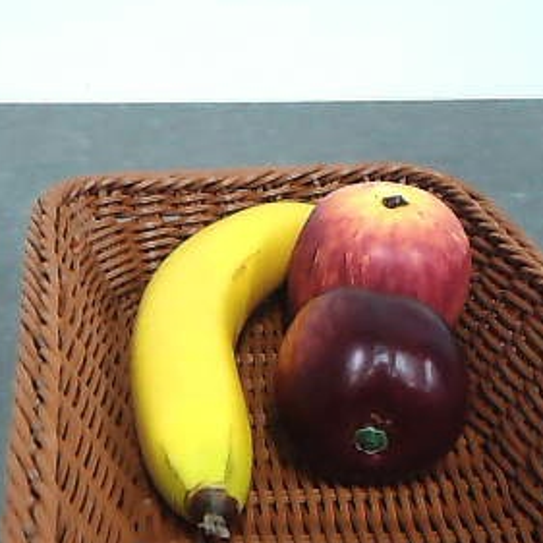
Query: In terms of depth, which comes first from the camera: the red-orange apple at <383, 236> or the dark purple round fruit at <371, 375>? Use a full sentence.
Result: Between the dark purple round fruit at <371, 375> and the red-orange apple at <383, 236>, the nearer to the camera turns out to be the dark purple round fruit.
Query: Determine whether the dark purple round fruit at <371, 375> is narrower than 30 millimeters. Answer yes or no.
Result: No.
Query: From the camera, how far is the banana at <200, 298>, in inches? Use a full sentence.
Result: The estimated depth of the banana at <200, 298> from the camera is 13.0 inches.
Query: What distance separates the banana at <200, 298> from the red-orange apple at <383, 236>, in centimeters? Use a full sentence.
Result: The banana at <200, 298> and the red-orange apple at <383, 236> sit about 7.1 centimeters from each other.
